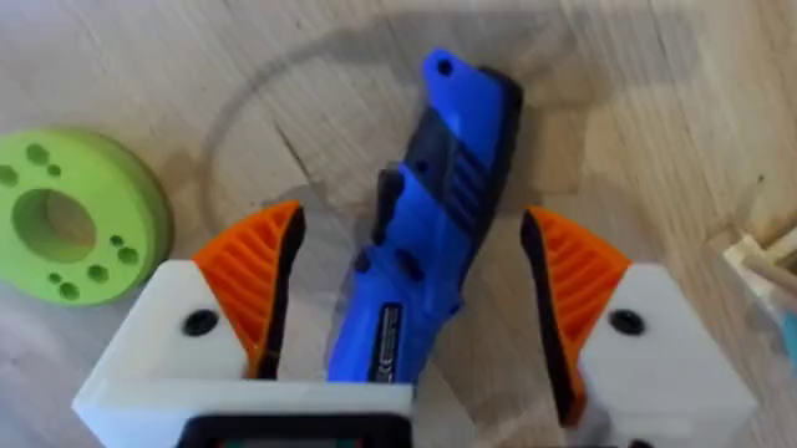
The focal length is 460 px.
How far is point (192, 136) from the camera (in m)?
0.218
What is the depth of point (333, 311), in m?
0.251
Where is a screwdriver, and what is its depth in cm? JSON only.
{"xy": [431, 237], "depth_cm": 19.5}
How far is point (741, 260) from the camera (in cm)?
22.5
